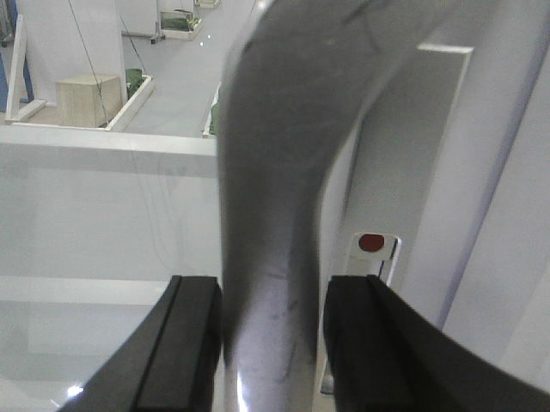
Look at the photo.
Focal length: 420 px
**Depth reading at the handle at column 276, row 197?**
~0.077 m.

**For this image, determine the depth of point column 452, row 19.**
~0.230 m.

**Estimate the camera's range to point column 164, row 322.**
~0.090 m.

